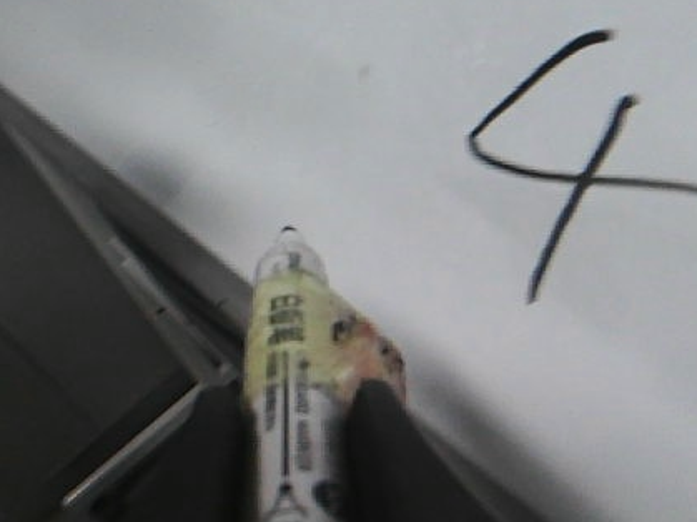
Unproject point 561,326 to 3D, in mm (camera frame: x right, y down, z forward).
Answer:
(60, 18, 235)

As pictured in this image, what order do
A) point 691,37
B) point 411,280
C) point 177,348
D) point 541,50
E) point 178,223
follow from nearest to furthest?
point 691,37, point 541,50, point 411,280, point 178,223, point 177,348

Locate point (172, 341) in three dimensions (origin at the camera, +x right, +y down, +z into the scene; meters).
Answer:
(-0.273, 0.125, 1.253)

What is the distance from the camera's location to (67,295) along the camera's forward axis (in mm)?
1100

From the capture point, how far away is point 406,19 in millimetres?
269

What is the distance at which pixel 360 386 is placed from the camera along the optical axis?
0.115 metres

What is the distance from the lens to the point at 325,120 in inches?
11.82

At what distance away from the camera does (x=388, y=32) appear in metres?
0.274

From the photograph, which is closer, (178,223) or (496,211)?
(496,211)

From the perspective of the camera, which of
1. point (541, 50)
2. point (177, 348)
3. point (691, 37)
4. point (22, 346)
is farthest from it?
point (177, 348)

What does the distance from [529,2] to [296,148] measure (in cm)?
11.1

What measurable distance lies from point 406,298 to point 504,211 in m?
0.050

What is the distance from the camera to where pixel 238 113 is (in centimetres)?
34.1

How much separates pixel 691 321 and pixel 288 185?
6.34 inches

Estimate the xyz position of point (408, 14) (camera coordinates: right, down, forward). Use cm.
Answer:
(2.0, -8.1, 26.8)

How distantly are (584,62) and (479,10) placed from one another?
40 mm

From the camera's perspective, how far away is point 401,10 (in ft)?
0.884

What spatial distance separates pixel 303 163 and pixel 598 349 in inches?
5.29

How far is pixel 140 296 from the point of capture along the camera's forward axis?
3.809 ft

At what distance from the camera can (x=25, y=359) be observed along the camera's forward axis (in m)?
1.120

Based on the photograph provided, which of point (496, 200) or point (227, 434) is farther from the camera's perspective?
point (496, 200)

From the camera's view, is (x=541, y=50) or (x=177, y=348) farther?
(x=177, y=348)

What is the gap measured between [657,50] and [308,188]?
5.49 inches
